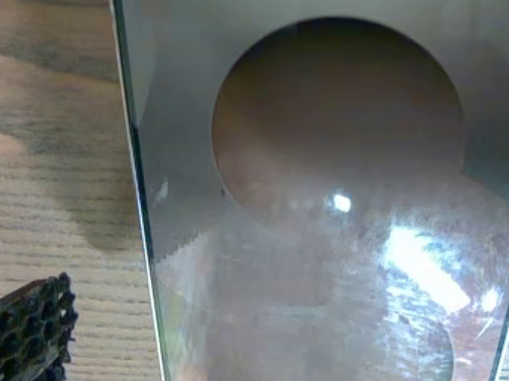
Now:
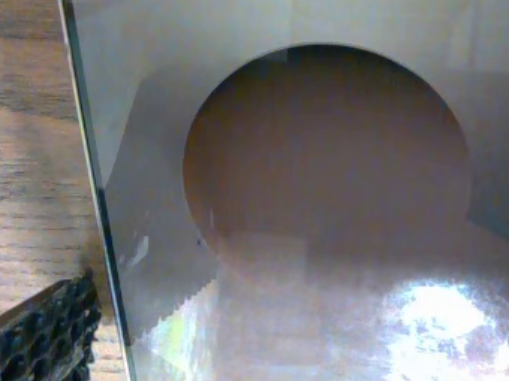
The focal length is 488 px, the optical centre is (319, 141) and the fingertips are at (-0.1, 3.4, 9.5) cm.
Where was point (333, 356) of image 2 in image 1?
[338, 298]
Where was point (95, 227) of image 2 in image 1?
[124, 180]
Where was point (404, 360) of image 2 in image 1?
[403, 303]
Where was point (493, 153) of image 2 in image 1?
[484, 113]
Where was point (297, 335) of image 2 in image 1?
[306, 278]
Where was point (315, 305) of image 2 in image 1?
[323, 251]
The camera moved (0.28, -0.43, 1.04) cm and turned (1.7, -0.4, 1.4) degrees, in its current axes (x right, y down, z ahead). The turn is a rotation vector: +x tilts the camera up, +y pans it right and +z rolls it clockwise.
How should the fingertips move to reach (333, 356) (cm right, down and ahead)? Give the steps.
Match in image 1: (338, 298)
Lens distortion: small
Corrected for the turn = (338, 298) rotated by (-1.7, 0.4, -1.4) degrees = (346, 314)
Shift in y = 314 − 356 = -42 px
Pixels from centre = 314 − 141 = 173 px
Depth = (focal length × move down − pixels from centre × move ahead) ÷ shift = (488 × (-0.43) − 173 × 1.04) ÷ (-42) = (-209.84 − 179.92) ÷ (-42) = -389.76 ÷ (-42) = 9.3 cm
Right of the camera = (x − centre x) × depth ÷ focal length = (333 − 319) × 9.3 ÷ 488 = 0.3 cm
Down from the camera = (y − centre y) × depth ÷ focal length = (356 − 141) × 9.3 ÷ 488 = 4.1 cm
From the fingertips = (right, down, depth) − fingertips = (0.3, 4.1, 9.3) − (-0.1, 3.4, 9.5) = (0.4, 0.7, -0.2) cm
Between the fingers? yes
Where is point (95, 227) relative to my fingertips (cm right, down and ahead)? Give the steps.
Match in image 1: (124, 180)
Lens distortion: small
Corrected for the turn = (124, 180) rotated by (-1.7, 0.4, -1.4) degrees = (129, 199)
Shift in x = 129 − 95 = 34 px
Pixels from centre = 129 − 319 = -190 px
Depth = (focal length × move right − pixels from centre × move ahead) ÷ shift = (488 × 0.28 − (-190) × 1.04) ÷ 34 = (136.64 − (-197.6)) ÷ 34 = 334.24 ÷ 34 = 9.8 cm
Right of the camera = (x − centre x) × depth ÷ focal length = (95 − 319) × 9.8 ÷ 488 = -4.5 cm
Down from the camera = (y − centre y) × depth ÷ focal length = (227 − 141) × 9.8 ÷ 488 = 1.7 cm
From the fingertips = (right, down, depth) − fingertips = (-4.5, 1.7, 9.8) − (-0.1, 3.4, 9.5) = (-4.4, -1.7, 0.3) cm
Between the fingers? maybe
